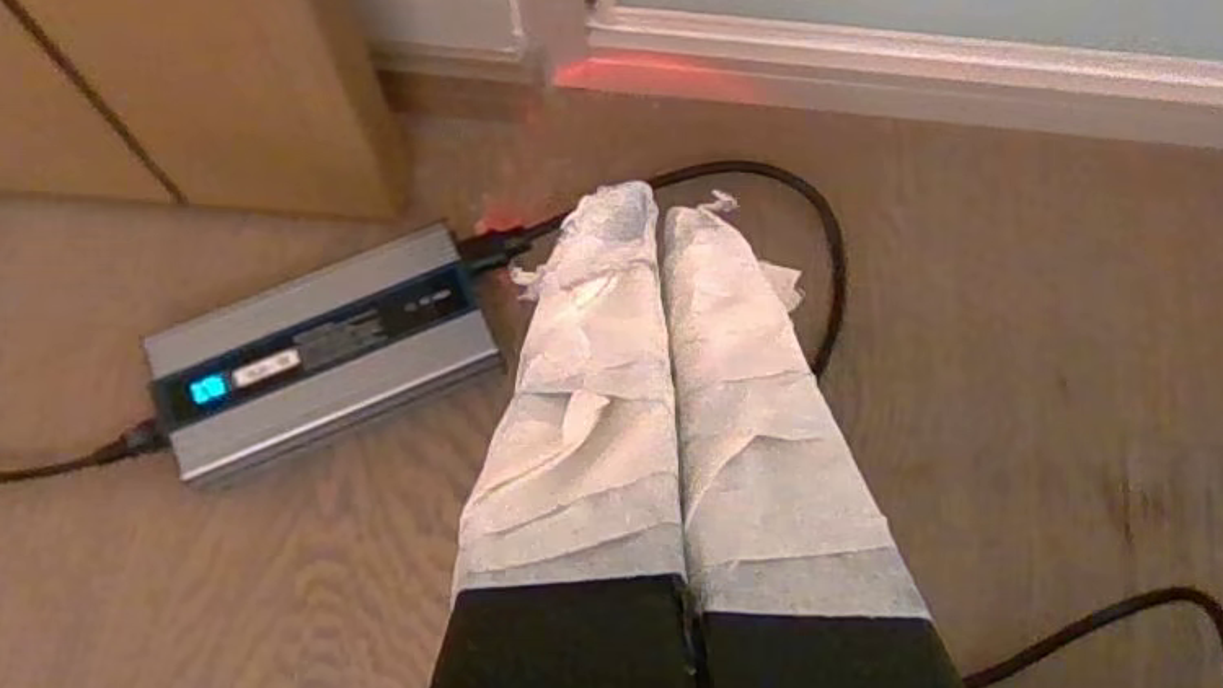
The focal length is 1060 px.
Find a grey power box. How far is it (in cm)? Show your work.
Pixel: (279, 369)
Edge pixels: (159, 418), (474, 293)
Size in the image = √((474 - 159)² + (418 - 293)²) = 339 px
Real size ≈ 22.0 cm
Depth = focal length · real size / size in the image = 1060 · 22.0 / 339 = 68.8 cm
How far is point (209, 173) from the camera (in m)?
0.723
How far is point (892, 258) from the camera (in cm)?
77.0
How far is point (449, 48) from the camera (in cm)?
77.1
